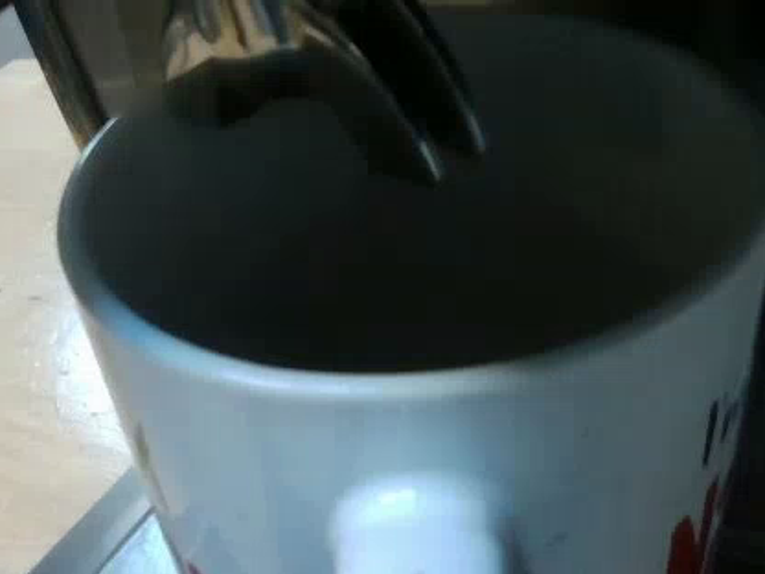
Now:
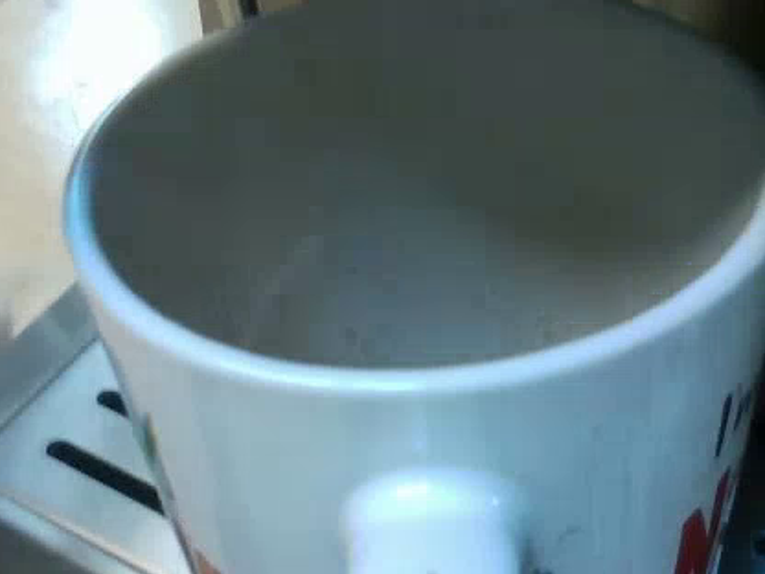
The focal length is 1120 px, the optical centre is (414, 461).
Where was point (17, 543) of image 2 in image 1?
out of view
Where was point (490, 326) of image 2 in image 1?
out of view
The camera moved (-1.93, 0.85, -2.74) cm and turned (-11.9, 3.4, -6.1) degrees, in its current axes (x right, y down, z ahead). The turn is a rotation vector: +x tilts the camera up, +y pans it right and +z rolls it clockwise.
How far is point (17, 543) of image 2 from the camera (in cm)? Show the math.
Same point in image 1: out of view, so can't triangulate
Estimated depth ~ 21.8 cm
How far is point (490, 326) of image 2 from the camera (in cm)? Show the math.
Same point in image 1: out of view, so can't triangulate
Estimated depth ~ 18.3 cm
